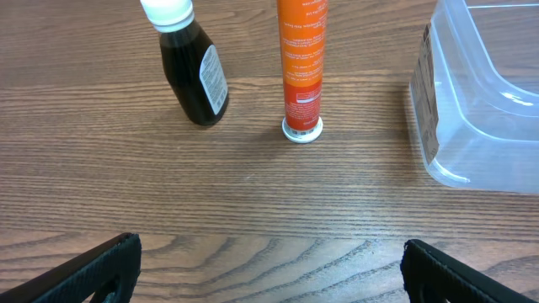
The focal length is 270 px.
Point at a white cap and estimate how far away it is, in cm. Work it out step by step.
Position in the image: (169, 13)
Edges: (146, 15), (193, 15)
Size in pixels = 193 - 146 = 47 px
Actual size: about 2.8 cm
Distance from the camera = focal length * actual size / size in pixels = 270 * 2.8 / 47 = 16.1 cm
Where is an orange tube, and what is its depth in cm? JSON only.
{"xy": [301, 13], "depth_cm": 13.7}
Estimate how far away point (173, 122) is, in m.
0.26
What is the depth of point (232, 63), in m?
0.29
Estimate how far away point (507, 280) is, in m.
0.16
